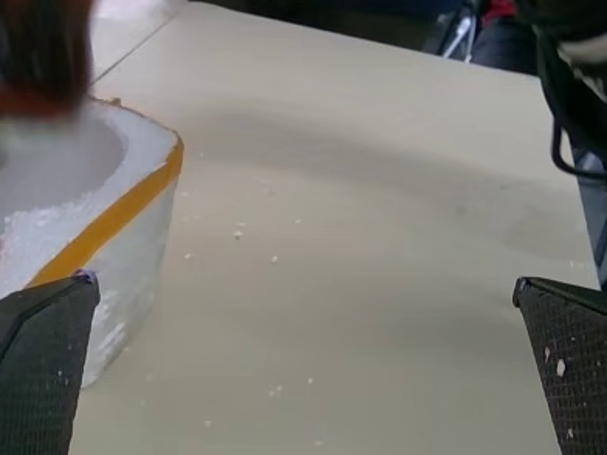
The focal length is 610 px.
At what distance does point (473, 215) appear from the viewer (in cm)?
42.8

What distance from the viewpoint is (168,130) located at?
0.839 ft

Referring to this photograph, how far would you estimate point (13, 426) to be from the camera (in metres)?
0.066

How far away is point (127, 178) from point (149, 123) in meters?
0.039

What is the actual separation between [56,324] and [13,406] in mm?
17

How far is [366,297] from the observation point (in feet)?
1.117

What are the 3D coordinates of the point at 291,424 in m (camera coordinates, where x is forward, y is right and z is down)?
(0.266, -0.005, 0.087)

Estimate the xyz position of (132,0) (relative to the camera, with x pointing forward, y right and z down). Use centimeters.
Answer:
(68.7, -19.4, -25.7)

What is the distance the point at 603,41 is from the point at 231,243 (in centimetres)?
20.9

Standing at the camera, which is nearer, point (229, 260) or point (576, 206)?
point (229, 260)

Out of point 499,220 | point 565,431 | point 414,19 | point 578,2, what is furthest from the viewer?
point 414,19

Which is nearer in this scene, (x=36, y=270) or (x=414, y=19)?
(x=36, y=270)

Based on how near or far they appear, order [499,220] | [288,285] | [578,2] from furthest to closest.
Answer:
[499,220], [288,285], [578,2]

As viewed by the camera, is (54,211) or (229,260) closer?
(54,211)

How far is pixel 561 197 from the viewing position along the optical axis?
0.468 meters

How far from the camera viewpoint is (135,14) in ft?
2.131

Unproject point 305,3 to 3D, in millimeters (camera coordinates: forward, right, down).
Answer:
(790, 2, -284)

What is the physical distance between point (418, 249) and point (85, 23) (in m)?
0.263

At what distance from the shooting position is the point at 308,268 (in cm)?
35.2

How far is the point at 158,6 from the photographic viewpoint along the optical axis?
0.691 m

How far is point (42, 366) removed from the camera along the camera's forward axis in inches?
2.96

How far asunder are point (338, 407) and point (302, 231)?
0.130 metres

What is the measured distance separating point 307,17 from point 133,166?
621 mm
